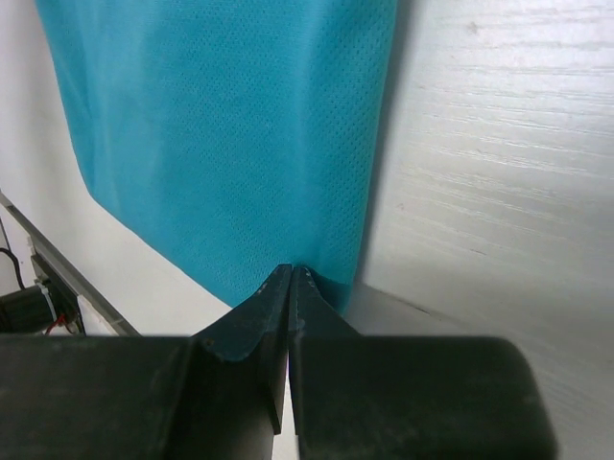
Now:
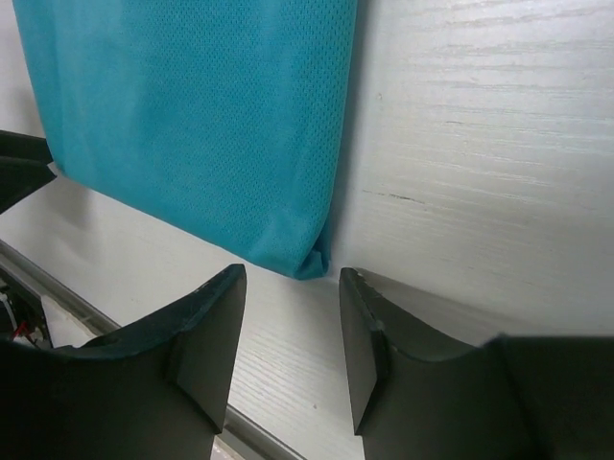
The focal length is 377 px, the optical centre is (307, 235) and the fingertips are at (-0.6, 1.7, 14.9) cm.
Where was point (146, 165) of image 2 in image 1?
[166, 220]
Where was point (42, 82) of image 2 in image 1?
[74, 113]
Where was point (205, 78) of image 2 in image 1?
[223, 153]
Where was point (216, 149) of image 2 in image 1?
[235, 223]
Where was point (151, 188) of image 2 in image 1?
[170, 241]
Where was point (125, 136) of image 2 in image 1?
[146, 188]
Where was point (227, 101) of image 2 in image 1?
[246, 178]
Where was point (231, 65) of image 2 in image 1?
[250, 145]
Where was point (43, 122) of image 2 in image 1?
[75, 150]
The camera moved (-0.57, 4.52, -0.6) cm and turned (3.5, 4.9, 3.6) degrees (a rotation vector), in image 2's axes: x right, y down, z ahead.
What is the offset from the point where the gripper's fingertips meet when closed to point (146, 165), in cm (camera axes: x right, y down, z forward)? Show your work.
In image 1: (166, 220)
Lens distortion: small
Corrected for the turn = (166, 220) rotated by (-3.5, -4.9, -3.6) degrees = (128, 253)
Disparity in y = 253 - 165 = 88 px
Pixels from centre = 253 - 235 = 18 px
Depth = (focal length * move down - pixels from centre * move ahead) / disparity = (377 * 4.52 - 18 * (-0.6)) / 88 = (1704.04 - (-10.8)) / 88 = 1714.84 / 88 = 19.5 cm
Right of the camera ~ -8.4 cm
Down from the camera ~ -3.7 cm
From the fingertips = (right, down, depth) - fingertips = (-8.4, -3.7, 19.5) - (-0.6, 1.7, 14.9) = (-7.8, -5.4, 4.6) cm
Would closing now pinch that exact spot? no
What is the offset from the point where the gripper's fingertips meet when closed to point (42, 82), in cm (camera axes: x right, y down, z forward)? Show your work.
In image 1: (74, 113)
Lens distortion: small
Corrected for the turn = (74, 113) rotated by (-3.5, -4.9, -3.6) degrees = (24, 148)
Disparity in y = 148 - 82 = 66 px
Pixels from centre = 148 - 235 = -87 px
Depth = (focal length * move down - pixels from centre * move ahead) / disparity = (377 * 4.52 - (-87) * (-0.6)) / 66 = (1704.04 - 52.2) / 66 = 1651.84 / 66 = 25.0 cm
Right of the camera ~ -17.8 cm
Down from the camera ~ -10.3 cm
From the fingertips = (right, down, depth) - fingertips = (-17.8, -10.3, 25.0) - (-0.6, 1.7, 14.9) = (-17.2, -12.0, 10.1) cm
Would closing now pinch that exact spot? no
